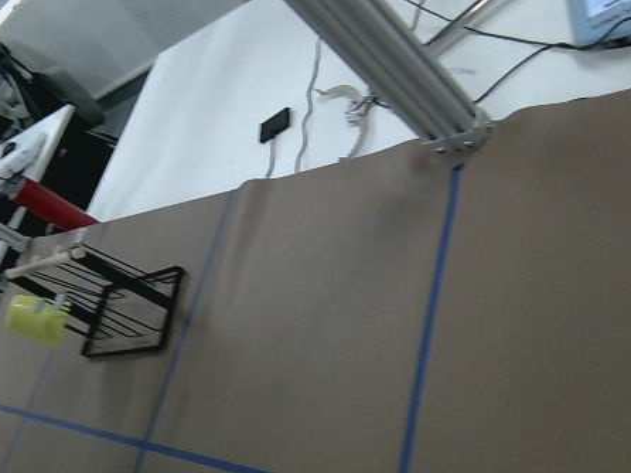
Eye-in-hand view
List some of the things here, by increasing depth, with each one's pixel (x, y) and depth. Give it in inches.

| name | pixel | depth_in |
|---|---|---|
| yellow cup | [33, 317] | 36.5 |
| black wire rack | [119, 308] | 37.6 |
| black power adapter | [279, 122] | 42.8 |

